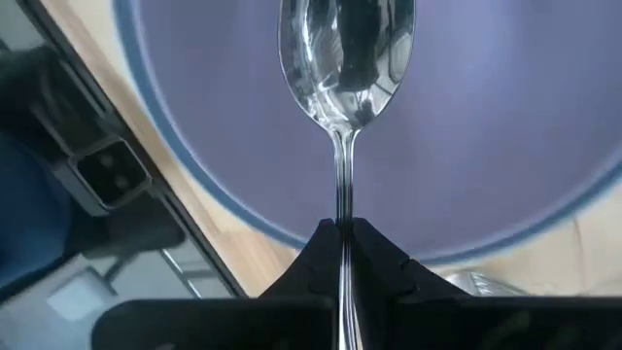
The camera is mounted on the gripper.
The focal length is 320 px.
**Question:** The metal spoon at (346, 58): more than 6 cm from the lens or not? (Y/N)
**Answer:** Y

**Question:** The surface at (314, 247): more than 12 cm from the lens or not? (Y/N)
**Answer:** N

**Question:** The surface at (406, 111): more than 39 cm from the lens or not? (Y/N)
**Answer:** N

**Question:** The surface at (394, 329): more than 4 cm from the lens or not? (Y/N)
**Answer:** Y

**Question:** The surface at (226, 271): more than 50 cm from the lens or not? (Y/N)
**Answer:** N

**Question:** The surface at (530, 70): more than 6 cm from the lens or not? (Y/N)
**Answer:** Y

